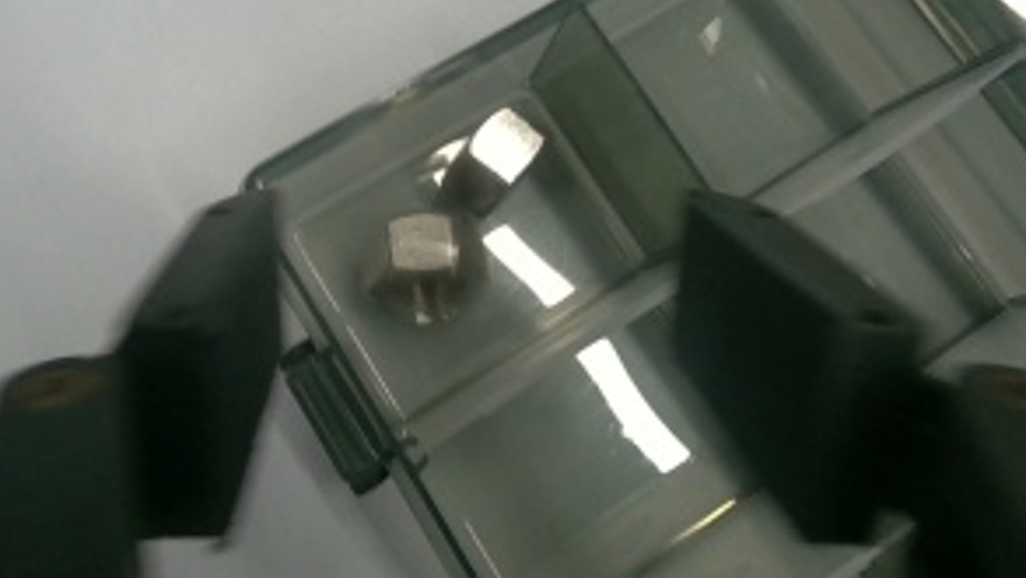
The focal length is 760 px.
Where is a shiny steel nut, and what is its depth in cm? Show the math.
Location: (495, 159)
Endpoints: (466, 148), (508, 185)
Size in the image = sqrt((508 - 466)^2 + (185 - 148)^2) = 56 px
Actual size: about 1.0 cm
Distance from the camera = focal length * actual size / size in the image = 760 * 1.0 / 56 = 13.6 cm
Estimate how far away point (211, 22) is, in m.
0.17
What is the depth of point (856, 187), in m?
0.17
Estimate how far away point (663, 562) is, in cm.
14.9
